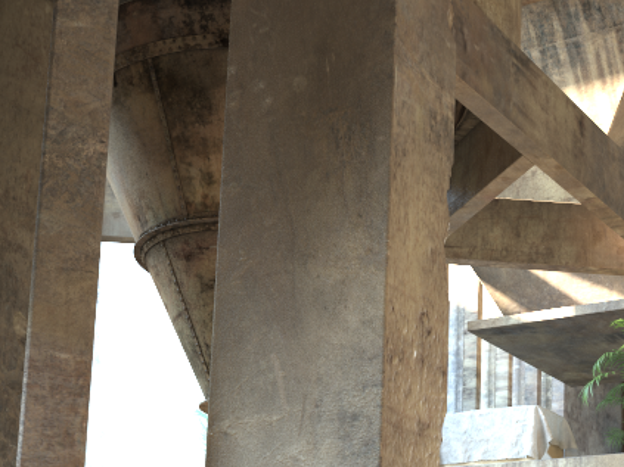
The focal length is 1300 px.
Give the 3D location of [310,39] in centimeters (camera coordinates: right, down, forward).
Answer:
(0, -100, 718)

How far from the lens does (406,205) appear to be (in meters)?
6.66

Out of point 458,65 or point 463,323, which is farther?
point 463,323

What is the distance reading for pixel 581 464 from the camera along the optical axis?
43.4 feet

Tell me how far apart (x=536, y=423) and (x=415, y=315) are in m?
8.23

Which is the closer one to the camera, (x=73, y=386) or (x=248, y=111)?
(x=73, y=386)

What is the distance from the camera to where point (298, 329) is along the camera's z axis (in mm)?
6611

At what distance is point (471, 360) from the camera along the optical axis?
58.8ft

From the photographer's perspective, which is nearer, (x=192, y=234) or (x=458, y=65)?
(x=458, y=65)

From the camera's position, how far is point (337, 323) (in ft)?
21.3

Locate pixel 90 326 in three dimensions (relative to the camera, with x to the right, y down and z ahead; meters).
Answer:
(-1.12, 0.48, 6.69)

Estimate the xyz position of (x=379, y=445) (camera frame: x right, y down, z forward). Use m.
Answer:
(0.32, 1.00, 6.10)

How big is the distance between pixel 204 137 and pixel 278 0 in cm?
254

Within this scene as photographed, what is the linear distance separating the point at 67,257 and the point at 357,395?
168 centimetres

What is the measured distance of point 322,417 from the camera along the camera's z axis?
635 centimetres

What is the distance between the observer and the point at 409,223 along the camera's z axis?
21.8ft

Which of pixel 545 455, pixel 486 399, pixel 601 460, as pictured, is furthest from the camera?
pixel 486 399

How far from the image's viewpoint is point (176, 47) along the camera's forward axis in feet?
32.2

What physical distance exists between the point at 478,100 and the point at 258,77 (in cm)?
274

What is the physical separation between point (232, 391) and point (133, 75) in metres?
3.92

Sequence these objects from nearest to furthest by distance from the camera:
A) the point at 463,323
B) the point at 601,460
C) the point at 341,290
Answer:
the point at 341,290
the point at 601,460
the point at 463,323

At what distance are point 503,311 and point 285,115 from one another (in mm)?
10241

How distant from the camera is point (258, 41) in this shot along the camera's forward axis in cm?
739
